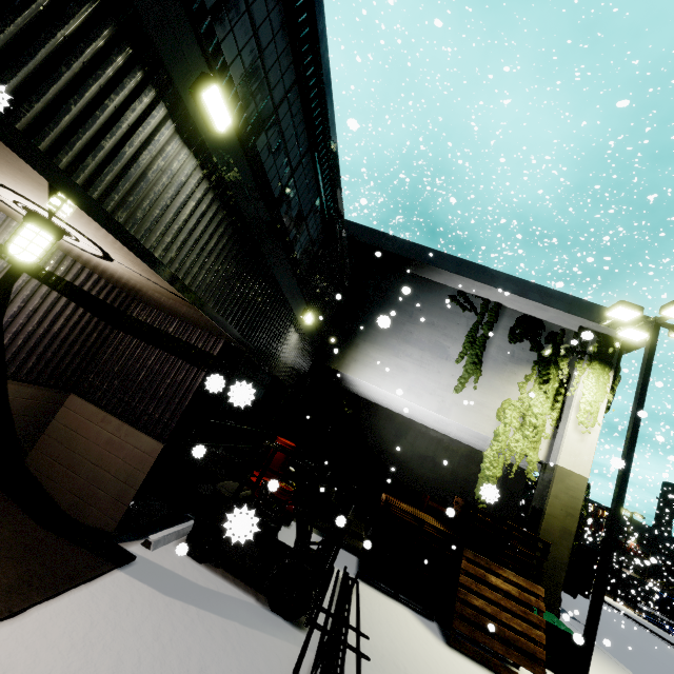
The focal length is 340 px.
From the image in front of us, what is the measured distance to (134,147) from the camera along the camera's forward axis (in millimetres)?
3064

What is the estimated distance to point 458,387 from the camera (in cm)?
1227

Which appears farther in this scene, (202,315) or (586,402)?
(586,402)

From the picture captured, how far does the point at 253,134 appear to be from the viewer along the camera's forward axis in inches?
184

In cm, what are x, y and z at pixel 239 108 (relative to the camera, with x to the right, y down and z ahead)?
(-118, -275, 407)

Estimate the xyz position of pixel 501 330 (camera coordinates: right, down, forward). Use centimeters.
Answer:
(629, -26, 1286)

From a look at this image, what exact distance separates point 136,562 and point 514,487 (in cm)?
1429

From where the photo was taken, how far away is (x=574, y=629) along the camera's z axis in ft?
45.4

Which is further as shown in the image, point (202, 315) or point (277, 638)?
point (277, 638)

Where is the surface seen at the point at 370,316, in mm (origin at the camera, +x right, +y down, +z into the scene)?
(1328, -822, 13492)

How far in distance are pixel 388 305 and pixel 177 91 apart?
36.1 ft

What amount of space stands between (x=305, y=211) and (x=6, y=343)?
17.6 ft

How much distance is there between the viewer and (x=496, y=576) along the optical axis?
324 inches

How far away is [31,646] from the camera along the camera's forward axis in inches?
120

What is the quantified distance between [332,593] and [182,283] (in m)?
6.56

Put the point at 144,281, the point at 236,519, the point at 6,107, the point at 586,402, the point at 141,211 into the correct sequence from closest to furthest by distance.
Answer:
the point at 236,519, the point at 6,107, the point at 141,211, the point at 144,281, the point at 586,402

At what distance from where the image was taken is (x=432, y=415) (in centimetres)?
1277

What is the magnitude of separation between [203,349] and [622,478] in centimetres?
1080

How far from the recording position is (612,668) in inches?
428

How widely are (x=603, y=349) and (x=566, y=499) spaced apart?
526 centimetres

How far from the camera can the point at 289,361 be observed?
9516mm

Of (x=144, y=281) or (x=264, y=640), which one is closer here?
(x=144, y=281)

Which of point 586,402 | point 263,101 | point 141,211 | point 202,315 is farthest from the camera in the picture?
point 586,402
